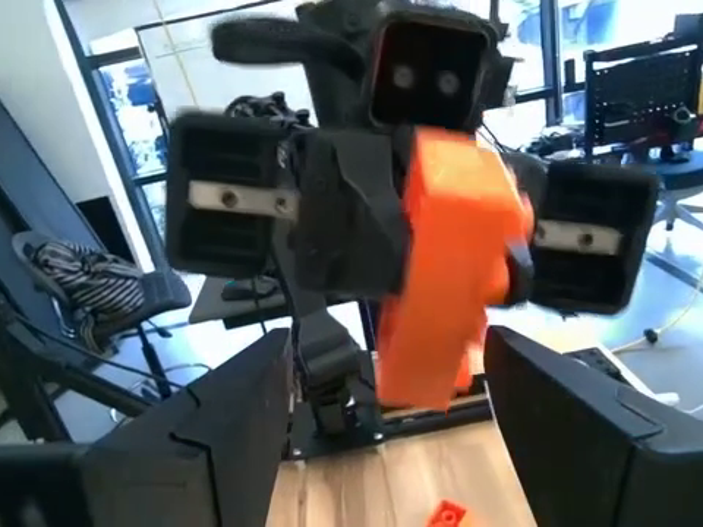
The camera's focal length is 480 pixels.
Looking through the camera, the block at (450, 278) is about 11.0 centimeters away.
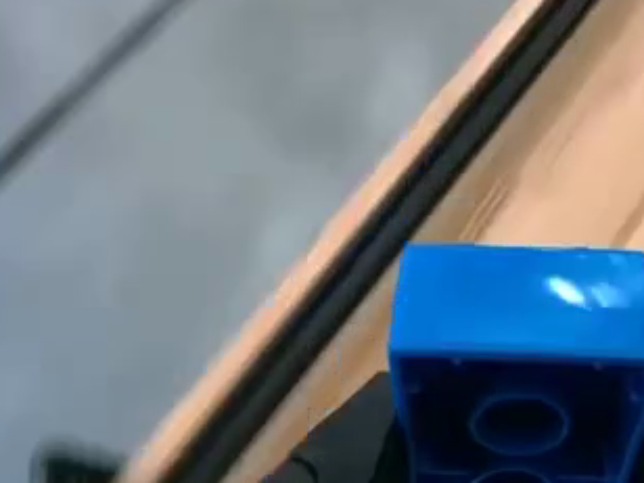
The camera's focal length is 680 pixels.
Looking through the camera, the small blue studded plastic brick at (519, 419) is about 8.1 centimeters away.
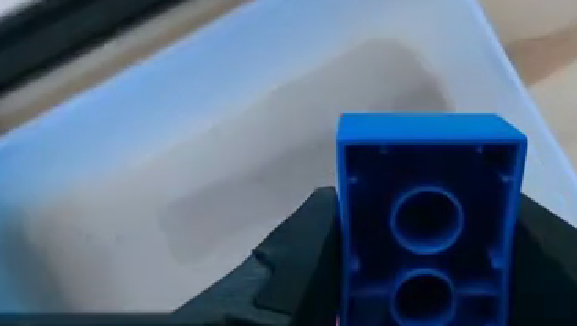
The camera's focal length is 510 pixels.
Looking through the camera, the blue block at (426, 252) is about 8.6 centimeters away.
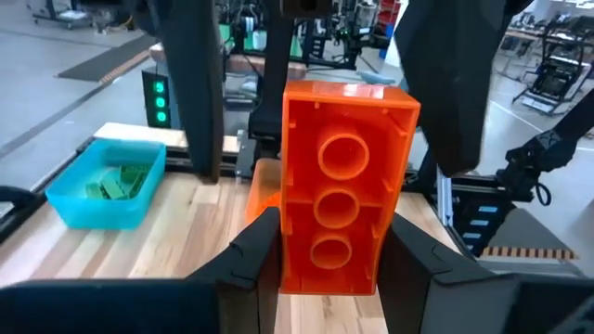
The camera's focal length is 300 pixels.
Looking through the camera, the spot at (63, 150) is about 214.3 centimeters away.
